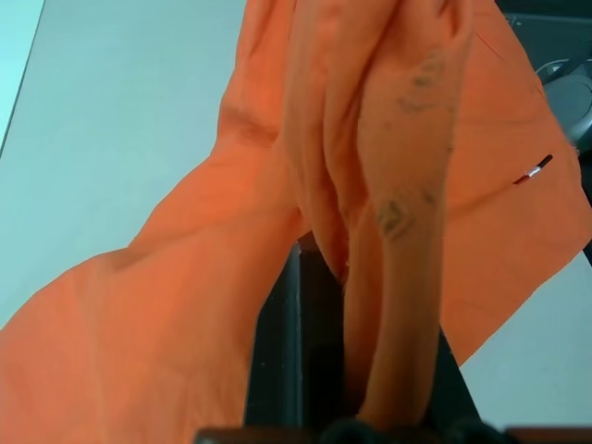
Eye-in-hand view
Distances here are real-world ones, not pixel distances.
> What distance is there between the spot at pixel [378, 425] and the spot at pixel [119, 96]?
12.3 in
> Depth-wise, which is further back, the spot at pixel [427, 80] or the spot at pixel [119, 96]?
the spot at pixel [119, 96]
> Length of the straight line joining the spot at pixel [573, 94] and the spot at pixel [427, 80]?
15.8 in
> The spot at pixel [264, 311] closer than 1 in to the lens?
no
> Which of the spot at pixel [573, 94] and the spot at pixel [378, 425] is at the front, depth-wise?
the spot at pixel [378, 425]
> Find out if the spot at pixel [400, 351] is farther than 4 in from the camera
no
